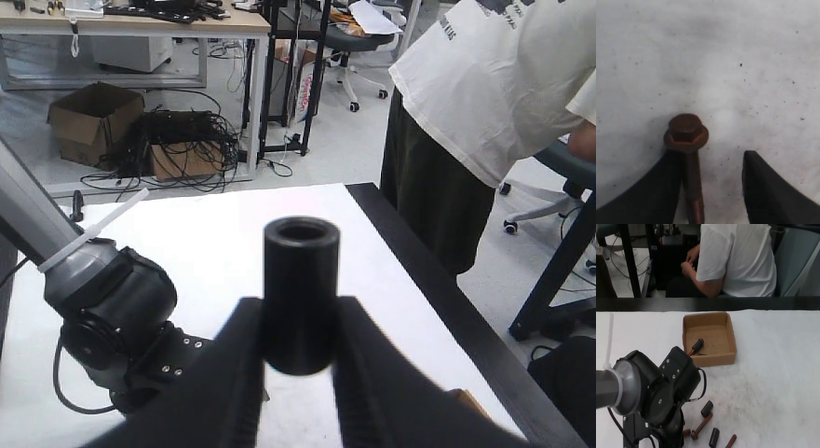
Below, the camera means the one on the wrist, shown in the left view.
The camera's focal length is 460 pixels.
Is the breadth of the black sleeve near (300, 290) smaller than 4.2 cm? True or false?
true
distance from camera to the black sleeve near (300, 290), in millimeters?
104 mm
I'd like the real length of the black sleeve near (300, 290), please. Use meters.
0.038 m
